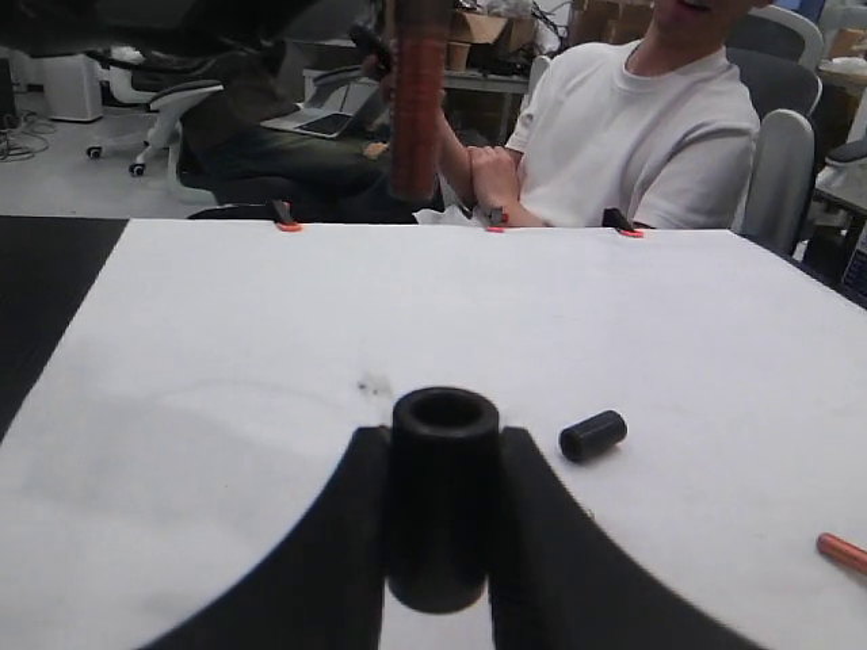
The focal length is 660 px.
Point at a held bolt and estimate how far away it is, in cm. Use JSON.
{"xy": [417, 95], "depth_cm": 10.4}
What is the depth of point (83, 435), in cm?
31.4
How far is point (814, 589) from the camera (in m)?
0.272
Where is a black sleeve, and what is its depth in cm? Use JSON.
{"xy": [443, 492], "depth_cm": 10.4}
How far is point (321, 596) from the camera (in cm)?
6.7
